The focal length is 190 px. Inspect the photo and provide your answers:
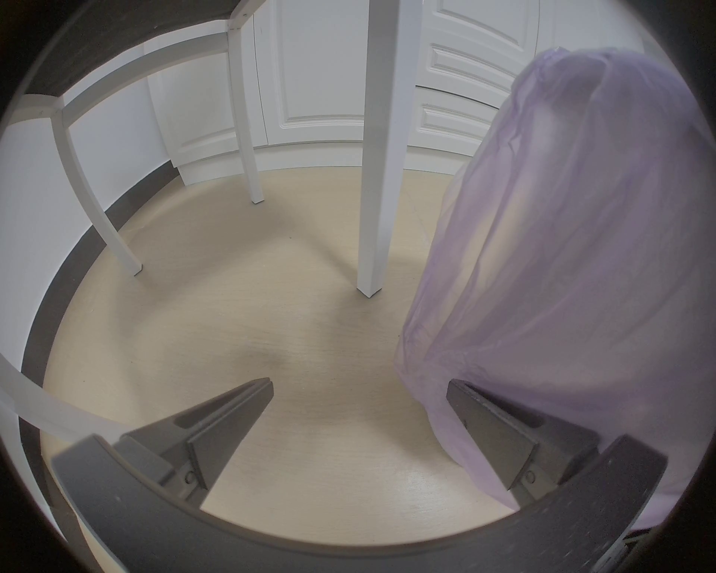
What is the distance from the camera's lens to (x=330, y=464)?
137 millimetres

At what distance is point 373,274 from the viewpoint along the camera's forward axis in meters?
0.221

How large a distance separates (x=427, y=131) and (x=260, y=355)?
69.6 cm

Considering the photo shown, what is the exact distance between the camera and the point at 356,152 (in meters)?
0.541

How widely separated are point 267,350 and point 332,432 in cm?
11.3

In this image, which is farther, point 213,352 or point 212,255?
point 212,255

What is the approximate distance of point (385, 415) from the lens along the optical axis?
0.549 ft

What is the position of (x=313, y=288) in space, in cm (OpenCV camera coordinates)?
(-6.0, 0.2, 26.0)

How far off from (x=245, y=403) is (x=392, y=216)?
0.561ft

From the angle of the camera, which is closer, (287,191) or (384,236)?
(384,236)

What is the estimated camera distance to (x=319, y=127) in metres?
0.461

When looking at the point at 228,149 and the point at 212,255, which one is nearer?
the point at 212,255

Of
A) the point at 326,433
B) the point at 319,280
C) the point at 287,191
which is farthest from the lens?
the point at 287,191

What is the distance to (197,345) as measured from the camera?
7.75 inches

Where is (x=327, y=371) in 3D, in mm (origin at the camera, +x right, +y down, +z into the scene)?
(-32, 89, 193)

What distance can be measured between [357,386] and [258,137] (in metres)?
0.695

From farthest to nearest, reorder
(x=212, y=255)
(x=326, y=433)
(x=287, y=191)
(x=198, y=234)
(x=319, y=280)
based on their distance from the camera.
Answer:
(x=287, y=191) → (x=198, y=234) → (x=212, y=255) → (x=319, y=280) → (x=326, y=433)

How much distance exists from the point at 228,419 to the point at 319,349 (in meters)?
0.157

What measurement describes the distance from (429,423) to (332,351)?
12.8 centimetres

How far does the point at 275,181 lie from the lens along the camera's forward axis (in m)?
0.499

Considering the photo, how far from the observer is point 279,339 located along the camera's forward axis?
21.2 cm

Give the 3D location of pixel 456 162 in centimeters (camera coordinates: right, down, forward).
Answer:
(33.9, -42.9, 55.0)

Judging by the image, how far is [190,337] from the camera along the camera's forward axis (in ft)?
0.661
